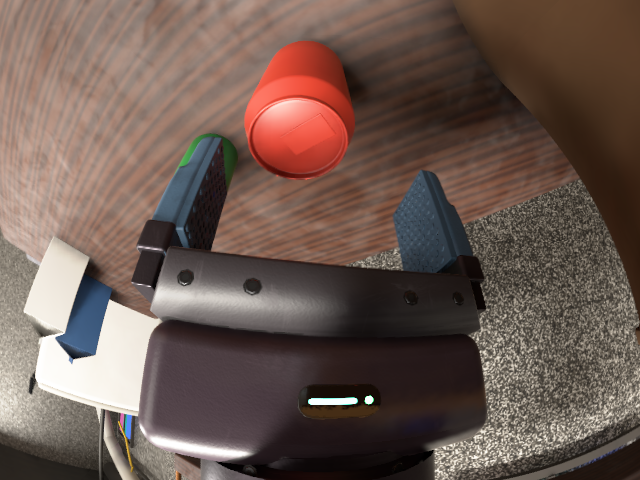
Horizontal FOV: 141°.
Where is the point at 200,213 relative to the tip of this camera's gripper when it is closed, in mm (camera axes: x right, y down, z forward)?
(-45, 20, -37)

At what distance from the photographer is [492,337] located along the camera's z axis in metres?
0.907

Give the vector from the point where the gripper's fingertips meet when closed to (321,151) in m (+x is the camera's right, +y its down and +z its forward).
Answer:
(0.001, -0.015, 0.001)

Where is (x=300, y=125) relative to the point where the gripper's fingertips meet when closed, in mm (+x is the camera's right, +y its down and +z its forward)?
(-9, -24, -13)

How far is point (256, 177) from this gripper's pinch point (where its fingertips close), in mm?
181

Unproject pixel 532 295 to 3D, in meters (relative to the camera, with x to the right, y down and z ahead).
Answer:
(0.943, 0.246, 0.870)

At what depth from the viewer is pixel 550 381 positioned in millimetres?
650

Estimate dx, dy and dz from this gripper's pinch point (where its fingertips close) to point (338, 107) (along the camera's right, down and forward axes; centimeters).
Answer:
(0.9, -3.2, -1.6)

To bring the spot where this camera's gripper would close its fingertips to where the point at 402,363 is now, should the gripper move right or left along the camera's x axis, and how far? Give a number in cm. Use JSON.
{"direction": "right", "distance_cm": 2.1}

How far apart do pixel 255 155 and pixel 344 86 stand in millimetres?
62

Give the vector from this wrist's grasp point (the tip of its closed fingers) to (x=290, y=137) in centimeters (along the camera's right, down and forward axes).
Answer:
(-1.4, -2.0, -0.7)

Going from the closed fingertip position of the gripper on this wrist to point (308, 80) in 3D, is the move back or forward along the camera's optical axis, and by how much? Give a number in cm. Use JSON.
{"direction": "back", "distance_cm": 2.2}

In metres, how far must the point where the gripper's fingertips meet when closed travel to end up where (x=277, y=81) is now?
0.053

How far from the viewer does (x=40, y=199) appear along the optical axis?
0.918 feet

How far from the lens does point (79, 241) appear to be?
39.4 centimetres

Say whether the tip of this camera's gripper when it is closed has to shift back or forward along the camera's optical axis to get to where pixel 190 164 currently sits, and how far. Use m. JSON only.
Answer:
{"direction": "back", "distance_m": 0.037}

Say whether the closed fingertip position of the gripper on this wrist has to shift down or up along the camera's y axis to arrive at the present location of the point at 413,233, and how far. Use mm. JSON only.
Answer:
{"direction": "down", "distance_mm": 27}

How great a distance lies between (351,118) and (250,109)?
0.051 meters

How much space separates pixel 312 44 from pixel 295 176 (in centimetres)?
10.3

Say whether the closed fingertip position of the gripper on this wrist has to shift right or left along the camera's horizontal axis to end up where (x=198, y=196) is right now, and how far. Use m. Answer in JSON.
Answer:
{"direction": "left", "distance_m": 0.044}
